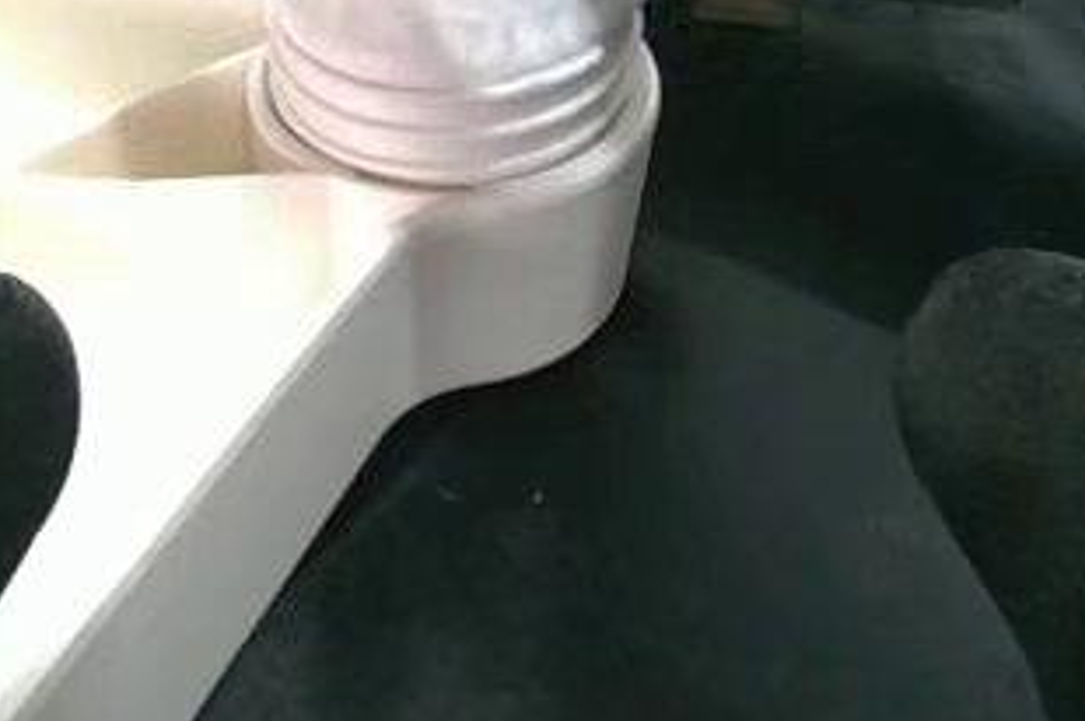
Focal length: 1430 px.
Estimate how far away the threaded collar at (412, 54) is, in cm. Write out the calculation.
Actual size ≈ 4.1 cm
Edge pixels: (264, 54), (631, 54)
Apparent size = 631 - 264 = 367 px
Depth = focal length · actual size / apparent size = 1430 · 4.1 / 367 = 16.0 cm
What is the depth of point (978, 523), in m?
0.089
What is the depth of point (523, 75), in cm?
15.1
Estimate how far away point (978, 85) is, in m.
0.221
